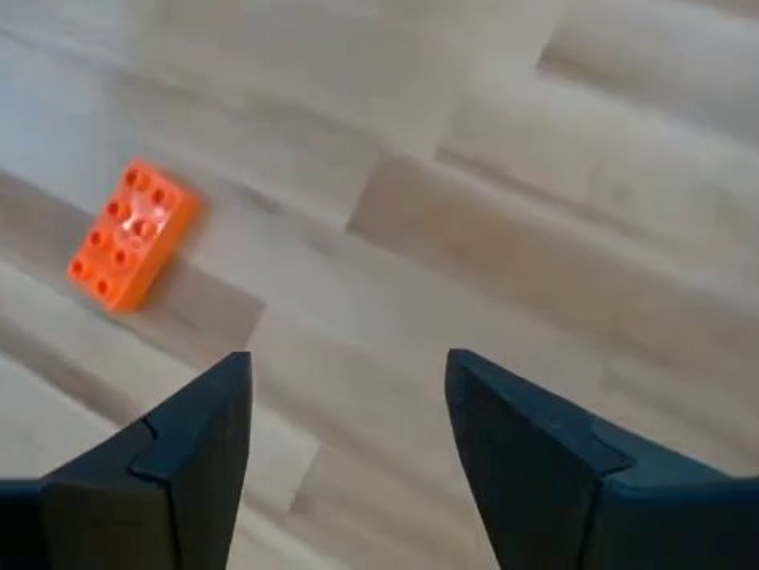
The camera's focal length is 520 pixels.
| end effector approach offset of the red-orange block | 5.0 inches |
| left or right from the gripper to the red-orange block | left |
